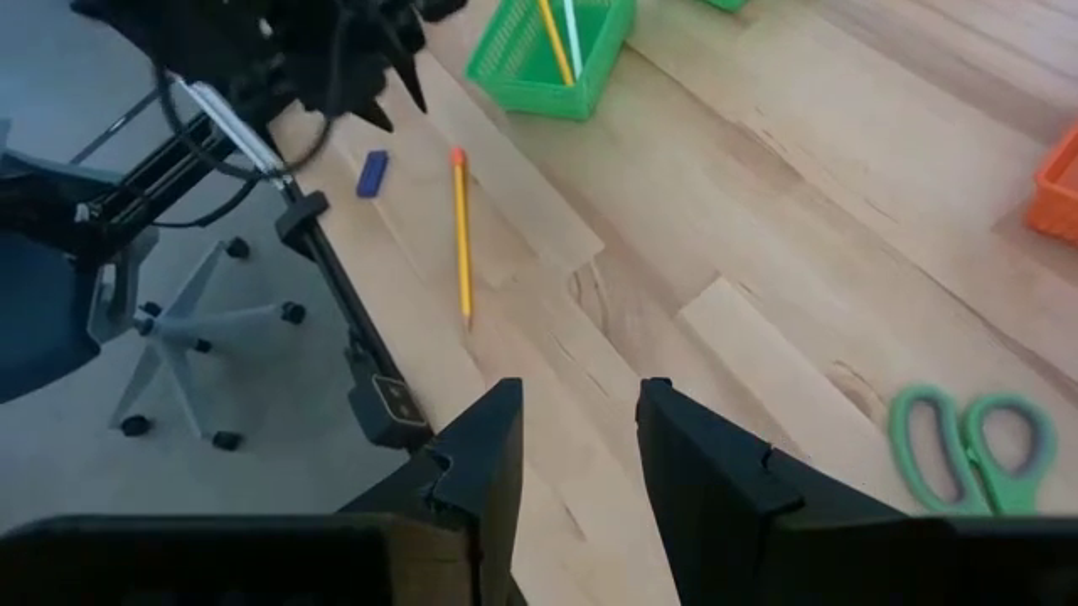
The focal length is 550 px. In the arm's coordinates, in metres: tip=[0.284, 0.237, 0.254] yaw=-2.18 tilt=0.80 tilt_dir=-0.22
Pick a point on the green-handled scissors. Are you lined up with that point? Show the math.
Green-handled scissors: pixel (1008, 497)
Spot straight below the gripper: (707, 480)
Gap right in the picture ≈ 0.153 m
Gap up in the picture ≈ -0.013 m
Picture right, in the arm's axes = (cos(yaw), sin(yaw)) = (cos(-2.18), sin(-2.18)) = (-0.572, -0.820)
Picture up, in the arm's axes = (-sin(yaw), cos(yaw)) = (0.820, -0.572)
Move = gap right × picture right + gap up × picture up = 0.153 × (-0.572, -0.820) + (-0.013) × (0.820, -0.572) = (-0.098, -0.118) m
Goal = tip + move = (0.284, 0.237) + (-0.098, -0.118) = (0.186, 0.119) m
Length of the move = √((-0.098)² + (-0.118)²) = 0.153 m
Lined up (within 0.02 m)? 0.153 ≥ 0.02, so no
